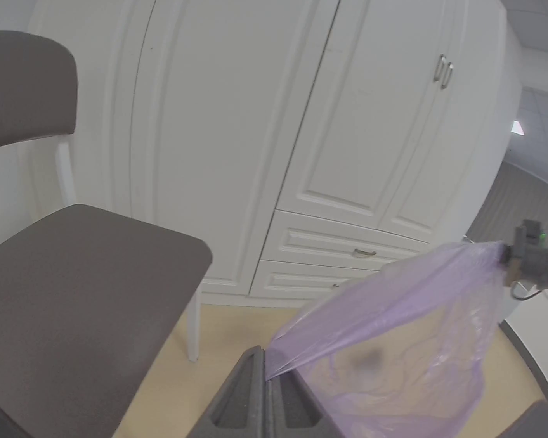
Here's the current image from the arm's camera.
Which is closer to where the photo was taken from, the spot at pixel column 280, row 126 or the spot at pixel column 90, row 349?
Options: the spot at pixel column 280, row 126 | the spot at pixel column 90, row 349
the spot at pixel column 90, row 349
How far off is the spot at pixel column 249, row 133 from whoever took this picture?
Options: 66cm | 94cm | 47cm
47cm
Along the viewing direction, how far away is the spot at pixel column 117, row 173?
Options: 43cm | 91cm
43cm
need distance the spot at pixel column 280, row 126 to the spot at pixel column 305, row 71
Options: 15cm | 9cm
15cm
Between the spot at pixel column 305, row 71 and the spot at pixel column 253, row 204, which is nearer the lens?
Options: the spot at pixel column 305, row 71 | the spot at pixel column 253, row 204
the spot at pixel column 305, row 71
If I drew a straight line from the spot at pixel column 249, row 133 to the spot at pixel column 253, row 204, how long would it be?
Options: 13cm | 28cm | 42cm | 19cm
19cm
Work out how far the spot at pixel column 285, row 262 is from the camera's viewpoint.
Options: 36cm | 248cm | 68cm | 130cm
68cm
